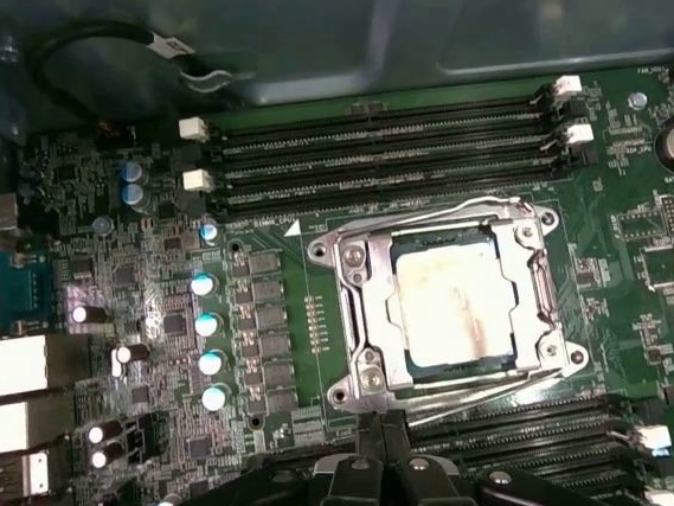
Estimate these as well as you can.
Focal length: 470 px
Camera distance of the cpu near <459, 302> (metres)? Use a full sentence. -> Relative to the camera, the cpu near <459, 302> sits at a depth of 0.176 m.
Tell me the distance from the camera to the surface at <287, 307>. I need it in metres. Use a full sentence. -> The estimated depth of the surface at <287, 307> from the camera is 0.182 m.
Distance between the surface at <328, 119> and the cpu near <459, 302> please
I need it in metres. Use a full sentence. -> The distance separating the surface at <328, 119> and the cpu near <459, 302> is roughly 0.089 m.
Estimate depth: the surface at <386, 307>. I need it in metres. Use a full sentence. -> In this image, the depth of the surface at <386, 307> is roughly 0.177 m.
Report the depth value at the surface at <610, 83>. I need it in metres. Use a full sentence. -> From the viewpoint of this photo, the surface at <610, 83> is 0.201 m away.
